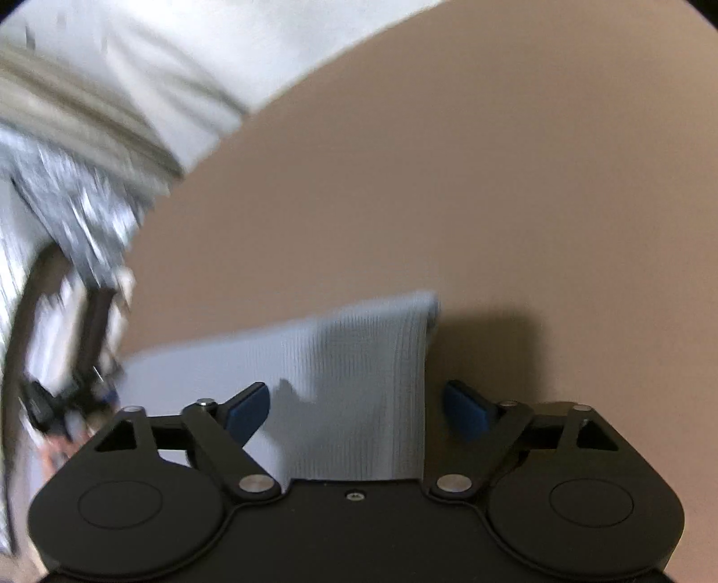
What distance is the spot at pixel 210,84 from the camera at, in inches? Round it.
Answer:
Approximately 22 in.
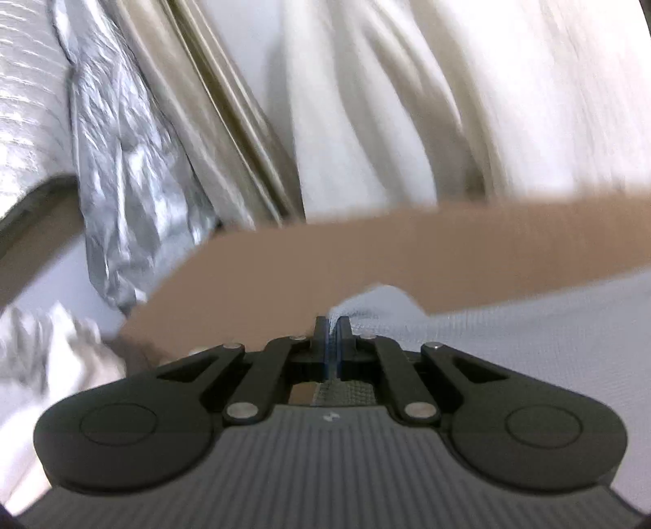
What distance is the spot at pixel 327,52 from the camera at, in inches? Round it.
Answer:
Approximately 18 in.
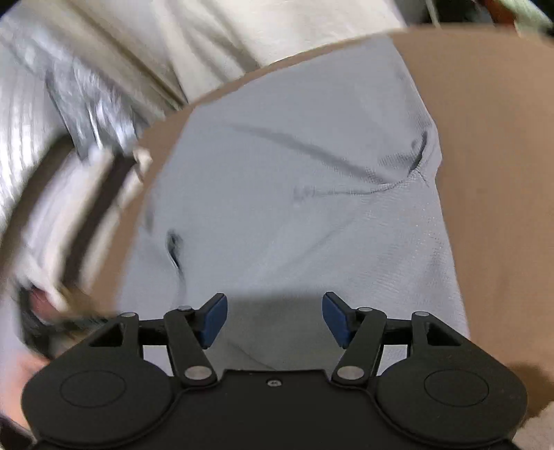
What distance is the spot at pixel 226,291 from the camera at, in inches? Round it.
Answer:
Approximately 10 in.
